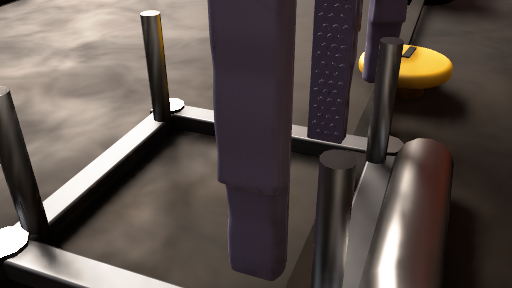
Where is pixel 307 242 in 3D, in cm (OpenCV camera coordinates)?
(2.0, 3.9, 19.3)

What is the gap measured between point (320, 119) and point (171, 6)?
13.27 inches

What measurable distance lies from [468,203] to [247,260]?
12.5cm

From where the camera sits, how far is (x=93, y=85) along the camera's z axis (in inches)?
13.47

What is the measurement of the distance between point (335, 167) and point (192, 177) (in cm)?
13.0

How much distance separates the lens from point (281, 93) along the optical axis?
0.12 metres

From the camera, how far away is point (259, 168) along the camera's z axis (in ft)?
0.43

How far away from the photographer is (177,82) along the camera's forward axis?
34.6 cm

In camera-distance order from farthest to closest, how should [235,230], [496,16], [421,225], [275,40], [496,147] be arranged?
[496,16]
[496,147]
[421,225]
[235,230]
[275,40]

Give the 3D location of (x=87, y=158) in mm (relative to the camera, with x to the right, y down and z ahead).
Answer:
(-90, 8, 261)

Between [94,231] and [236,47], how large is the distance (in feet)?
0.43

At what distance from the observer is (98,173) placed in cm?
23.1

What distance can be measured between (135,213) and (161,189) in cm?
2.0

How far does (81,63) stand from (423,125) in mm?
255

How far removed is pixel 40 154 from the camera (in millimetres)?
265

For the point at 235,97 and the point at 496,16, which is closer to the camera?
the point at 235,97

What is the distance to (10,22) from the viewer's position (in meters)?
0.47

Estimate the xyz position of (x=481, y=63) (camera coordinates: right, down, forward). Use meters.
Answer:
(0.171, -0.061, 0.372)

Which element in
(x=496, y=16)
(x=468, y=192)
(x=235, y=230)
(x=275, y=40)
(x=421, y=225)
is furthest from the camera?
(x=496, y=16)

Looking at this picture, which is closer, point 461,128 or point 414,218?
point 414,218

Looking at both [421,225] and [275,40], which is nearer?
[275,40]

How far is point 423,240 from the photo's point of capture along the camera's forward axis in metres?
0.17

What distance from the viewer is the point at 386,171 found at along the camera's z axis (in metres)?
0.23
